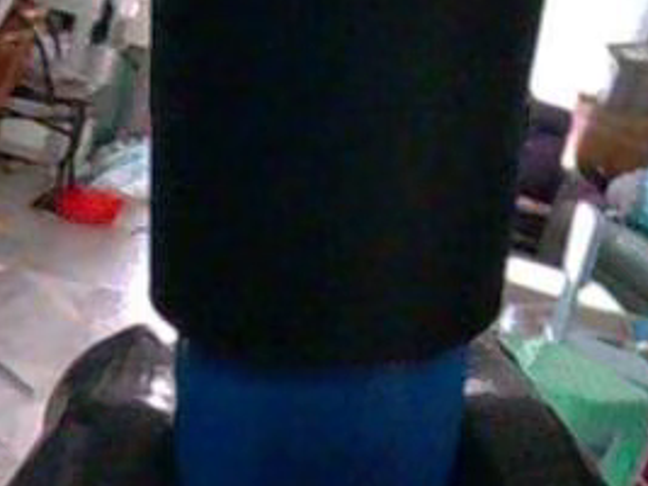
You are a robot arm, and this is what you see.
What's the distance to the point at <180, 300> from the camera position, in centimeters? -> About 6.4 centimeters.
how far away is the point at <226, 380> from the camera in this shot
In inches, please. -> About 2.5 inches.
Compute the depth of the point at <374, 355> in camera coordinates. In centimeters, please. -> It's about 6.2 centimeters away.
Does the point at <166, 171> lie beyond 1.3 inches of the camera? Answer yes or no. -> yes
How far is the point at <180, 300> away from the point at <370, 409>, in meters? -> About 0.014 meters apart.
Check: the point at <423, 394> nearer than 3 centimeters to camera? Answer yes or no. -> no
